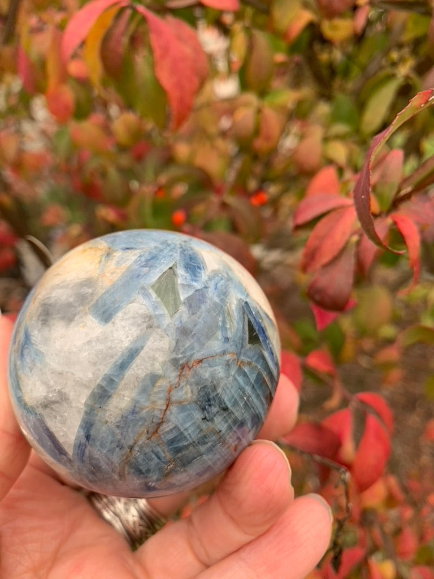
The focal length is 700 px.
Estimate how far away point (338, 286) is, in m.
0.16
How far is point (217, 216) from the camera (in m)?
0.22
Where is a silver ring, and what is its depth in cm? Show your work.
Pixel: (128, 516)
Edge pixels: (87, 496), (157, 530)
Size in pixels = √((157 - 87)² + (530 - 496)²) = 78 px
Real size ≈ 2.1 cm
Depth = focal length × real size / size in pixels = 700 × 2.1 / 78 = 18.8 cm
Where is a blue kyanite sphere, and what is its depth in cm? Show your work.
Pixel: (143, 364)
Edge pixels: (34, 445), (254, 281)
Size in pixels = √((254 - 34)² + (445 - 281)²) = 274 px
Real size ≈ 5.6 cm
Depth = focal length × real size / size in pixels = 700 × 5.6 / 274 = 14.3 cm
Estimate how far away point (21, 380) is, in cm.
14.5
